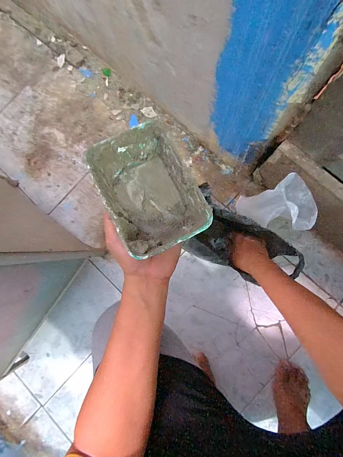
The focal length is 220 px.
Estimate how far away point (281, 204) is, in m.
0.41
